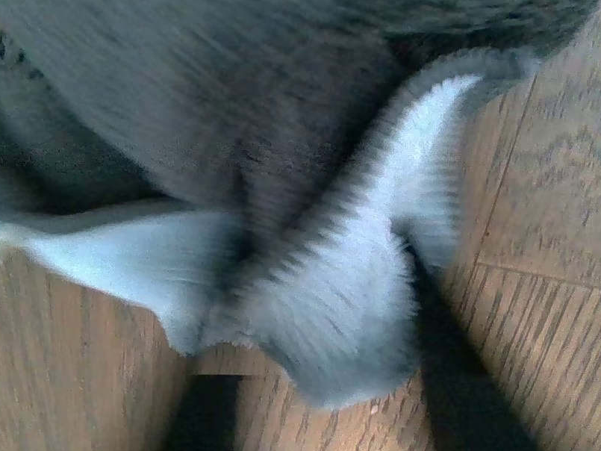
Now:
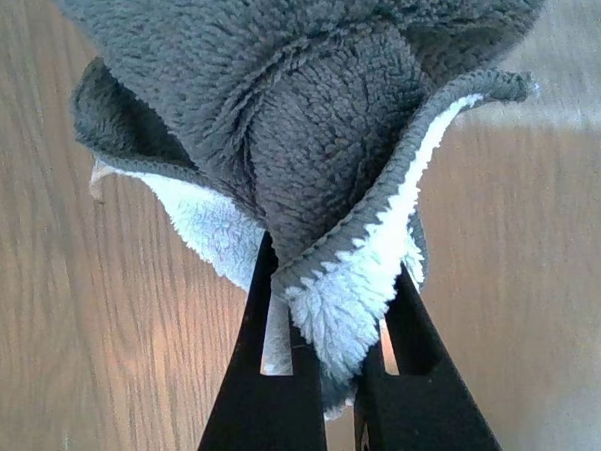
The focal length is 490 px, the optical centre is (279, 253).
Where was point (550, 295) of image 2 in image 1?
out of view
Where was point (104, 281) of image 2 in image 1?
out of view
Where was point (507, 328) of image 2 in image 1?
out of view
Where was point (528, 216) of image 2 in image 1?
out of view
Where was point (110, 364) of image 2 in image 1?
out of view
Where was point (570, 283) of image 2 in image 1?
out of view
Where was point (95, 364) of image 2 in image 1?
out of view
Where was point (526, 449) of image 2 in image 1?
out of view
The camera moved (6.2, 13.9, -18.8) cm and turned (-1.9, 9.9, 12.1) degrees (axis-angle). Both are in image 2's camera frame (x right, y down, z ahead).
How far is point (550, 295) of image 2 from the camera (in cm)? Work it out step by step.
Match in image 1: out of view, so can't triangulate
Estimated depth ≈ 42.7 cm
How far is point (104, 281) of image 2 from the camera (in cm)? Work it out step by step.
Match in image 1: out of view, so can't triangulate
Estimated depth ≈ 39.2 cm
